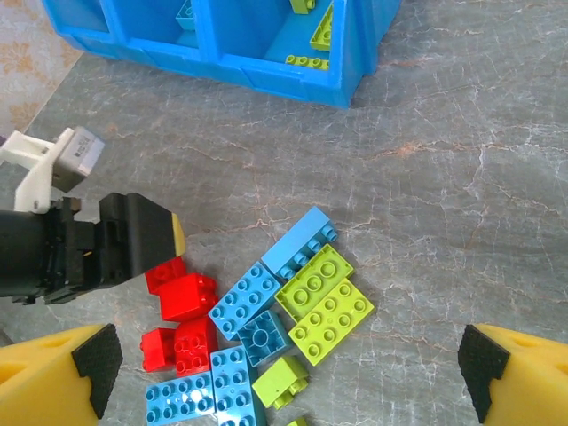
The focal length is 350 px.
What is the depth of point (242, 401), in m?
0.264
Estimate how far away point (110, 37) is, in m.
0.440
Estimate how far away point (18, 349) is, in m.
0.075
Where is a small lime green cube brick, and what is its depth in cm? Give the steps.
Pixel: (282, 383)
Endpoints: (262, 400), (301, 364)
Size in pixels = sqrt((301 - 262)^2 + (400 - 364)^2) = 53 px
Physical size: about 3.8 cm
Depth = focal length * physical size / size in pixels = 350 * 3.8 / 53 = 25.1 cm
